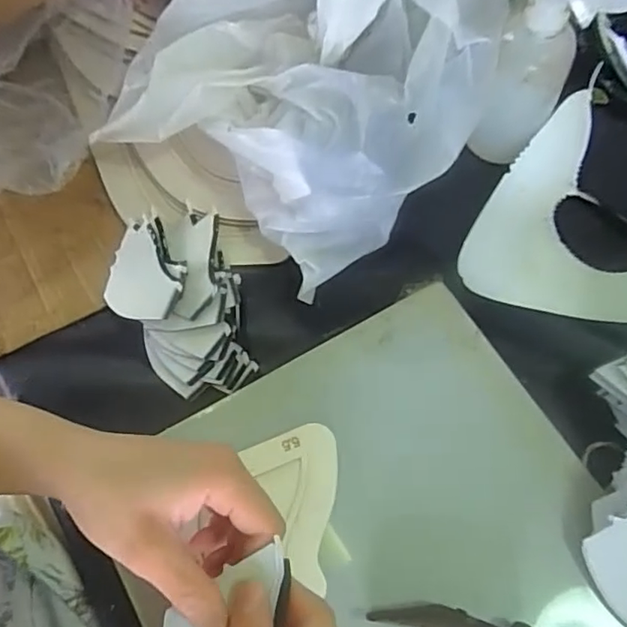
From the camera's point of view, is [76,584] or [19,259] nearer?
[76,584]

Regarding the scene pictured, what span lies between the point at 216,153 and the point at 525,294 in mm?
271

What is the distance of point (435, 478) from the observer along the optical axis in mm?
363

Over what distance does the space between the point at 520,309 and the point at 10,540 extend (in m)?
0.424

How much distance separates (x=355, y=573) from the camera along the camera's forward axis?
0.331m

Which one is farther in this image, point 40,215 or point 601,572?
point 40,215

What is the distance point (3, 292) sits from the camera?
440 millimetres

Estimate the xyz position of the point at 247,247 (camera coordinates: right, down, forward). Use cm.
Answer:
(-5.3, -4.7, 45.8)

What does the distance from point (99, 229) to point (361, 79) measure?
236mm

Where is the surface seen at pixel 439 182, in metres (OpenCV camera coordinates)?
(0.099, -0.098, 0.464)

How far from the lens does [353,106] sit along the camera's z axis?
1.221 ft

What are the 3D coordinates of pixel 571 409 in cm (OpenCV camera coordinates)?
(18.5, 7.2, 39.9)

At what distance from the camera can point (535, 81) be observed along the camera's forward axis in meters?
0.433

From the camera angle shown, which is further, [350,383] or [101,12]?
[101,12]

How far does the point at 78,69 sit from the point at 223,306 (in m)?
0.283

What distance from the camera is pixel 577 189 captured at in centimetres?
47.7

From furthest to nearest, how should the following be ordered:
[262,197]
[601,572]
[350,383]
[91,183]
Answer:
[91,183] → [262,197] → [350,383] → [601,572]

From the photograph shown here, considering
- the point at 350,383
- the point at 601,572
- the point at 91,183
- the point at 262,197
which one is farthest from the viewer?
the point at 91,183

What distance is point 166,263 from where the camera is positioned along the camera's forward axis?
1.374 feet

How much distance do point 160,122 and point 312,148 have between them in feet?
0.452

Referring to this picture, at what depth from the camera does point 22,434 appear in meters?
0.275

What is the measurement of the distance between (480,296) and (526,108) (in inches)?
5.68

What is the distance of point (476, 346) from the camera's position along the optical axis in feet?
1.303
